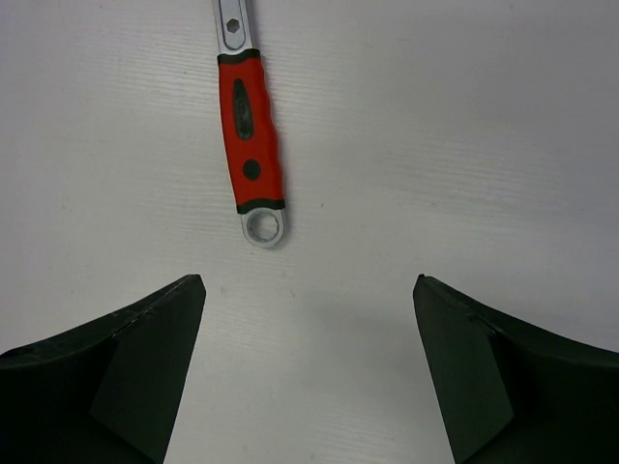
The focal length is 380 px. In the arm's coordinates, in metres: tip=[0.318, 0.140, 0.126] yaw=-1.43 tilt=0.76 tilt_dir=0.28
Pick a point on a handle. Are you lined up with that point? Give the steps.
Handle: at (250, 135)
Where the gripper would land if lowered vertically: (332, 242)
Offset right in the image: about -0.053 m
Offset up in the image: about 0.072 m
Image right, in the arm's axes = (cos(yaw), sin(yaw)) = (cos(-1.43), sin(-1.43)) = (0.140, -0.990)
Image up, in the arm's axes = (-sin(yaw), cos(yaw)) = (0.990, 0.140)
Move = offset right * image right + offset up * image up = -0.053 * (0.140, -0.990) + 0.072 * (0.990, 0.140) = (0.064, 0.063) m
Goal = tip + move = (0.318, 0.140) + (0.064, 0.063) = (0.382, 0.203) m
Length of the move = sqrt(0.064^2 + 0.063^2) = 0.090 m
Lined up (within 0.02 m)? 0.090 >= 0.02, so no
